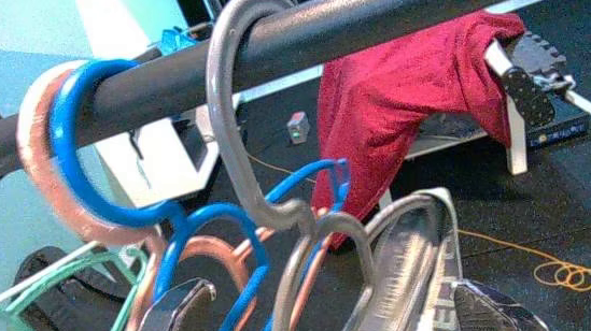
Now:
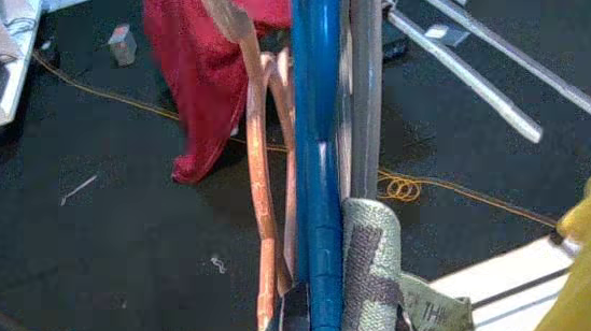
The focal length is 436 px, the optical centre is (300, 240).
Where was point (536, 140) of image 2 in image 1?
out of view
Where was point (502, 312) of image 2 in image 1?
out of view
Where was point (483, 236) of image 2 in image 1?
out of view
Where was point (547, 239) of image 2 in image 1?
out of view
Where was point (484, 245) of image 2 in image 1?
out of view
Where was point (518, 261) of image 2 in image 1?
out of view
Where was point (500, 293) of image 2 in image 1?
out of view
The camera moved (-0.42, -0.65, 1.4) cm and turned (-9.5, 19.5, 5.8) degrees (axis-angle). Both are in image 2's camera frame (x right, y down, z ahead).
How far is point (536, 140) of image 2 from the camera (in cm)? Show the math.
Match in image 1: out of view, so can't triangulate
Depth ≈ 114.7 cm
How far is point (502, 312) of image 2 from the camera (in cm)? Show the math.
Match in image 1: out of view, so can't triangulate
Depth ≈ 88.1 cm
